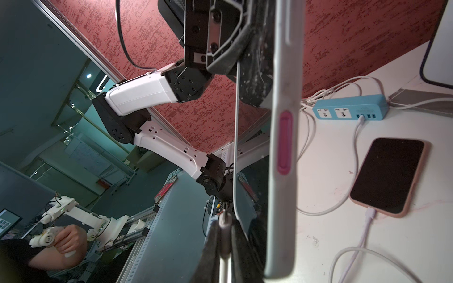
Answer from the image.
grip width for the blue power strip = 56 mm
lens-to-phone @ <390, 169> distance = 291 mm
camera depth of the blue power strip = 413 mm
